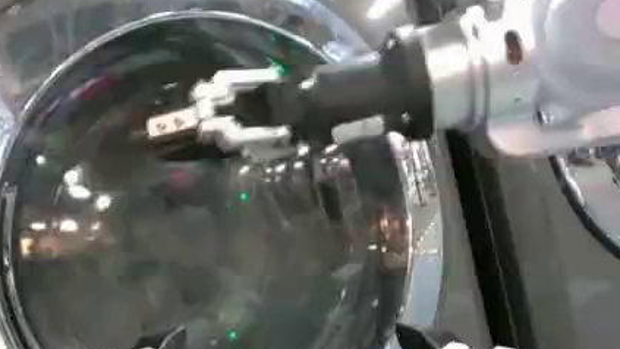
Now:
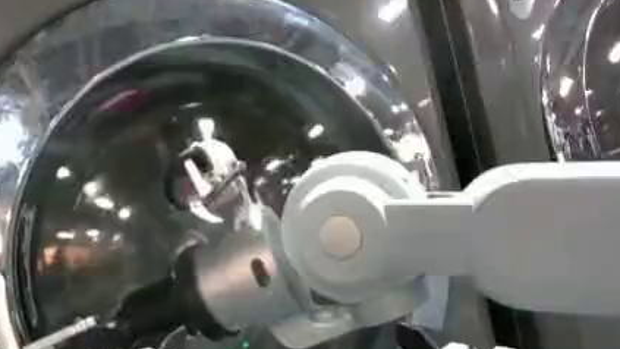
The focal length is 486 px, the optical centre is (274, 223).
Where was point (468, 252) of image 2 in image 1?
moved
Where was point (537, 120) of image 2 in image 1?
hidden
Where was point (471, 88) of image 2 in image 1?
hidden
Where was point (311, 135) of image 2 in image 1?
hidden
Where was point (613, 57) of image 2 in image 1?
hidden
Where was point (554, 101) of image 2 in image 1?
hidden
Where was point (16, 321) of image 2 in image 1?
out of view
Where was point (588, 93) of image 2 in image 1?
hidden
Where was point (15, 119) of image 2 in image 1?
out of view
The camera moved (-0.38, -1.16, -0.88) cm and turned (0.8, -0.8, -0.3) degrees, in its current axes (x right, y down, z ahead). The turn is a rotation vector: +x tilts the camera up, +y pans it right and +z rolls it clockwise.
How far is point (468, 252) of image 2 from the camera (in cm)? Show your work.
Match in image 1: it moved, so can't triangulate
Depth by eye: about 25.2 cm
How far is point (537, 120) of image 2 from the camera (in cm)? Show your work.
Match in image 1: hidden, so can't triangulate
Depth by eye: about 75.3 cm
